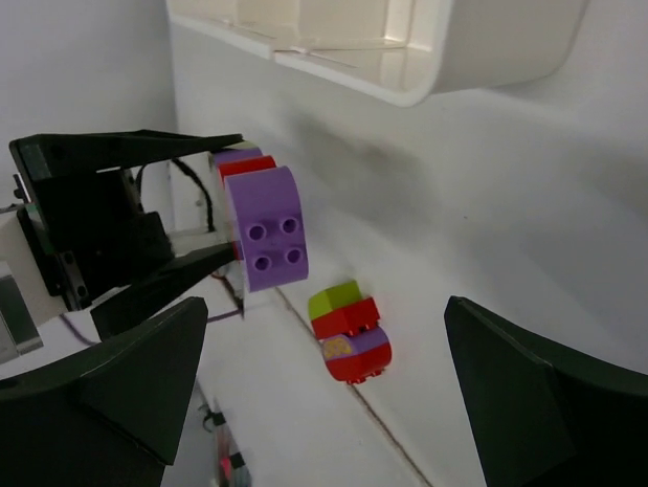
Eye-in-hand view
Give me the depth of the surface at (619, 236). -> 0.169 m
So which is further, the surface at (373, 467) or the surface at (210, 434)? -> the surface at (210, 434)
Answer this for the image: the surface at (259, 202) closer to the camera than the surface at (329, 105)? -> yes
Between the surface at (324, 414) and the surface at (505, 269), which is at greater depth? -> the surface at (324, 414)
